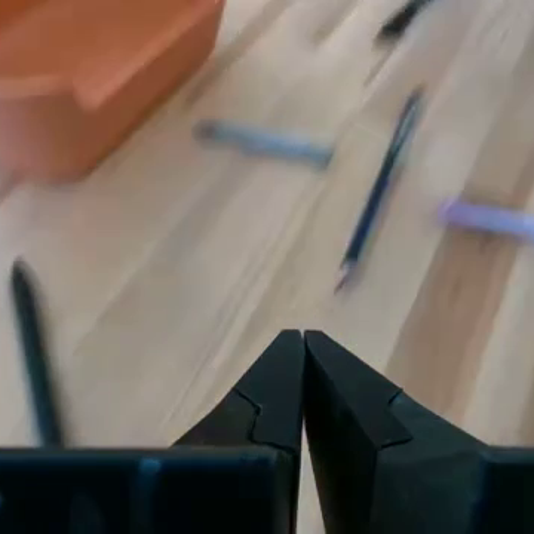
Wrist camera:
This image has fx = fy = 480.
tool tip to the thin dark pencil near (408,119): 26.9 centimeters
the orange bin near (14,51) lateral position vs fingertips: left 17.7 centimeters
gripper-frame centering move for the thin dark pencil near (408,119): right 8.8 centimeters / up 4.1 centimeters
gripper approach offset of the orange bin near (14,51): 24.7 centimeters
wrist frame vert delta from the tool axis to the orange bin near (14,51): up 8.5 centimeters
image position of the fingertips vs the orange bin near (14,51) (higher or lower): lower
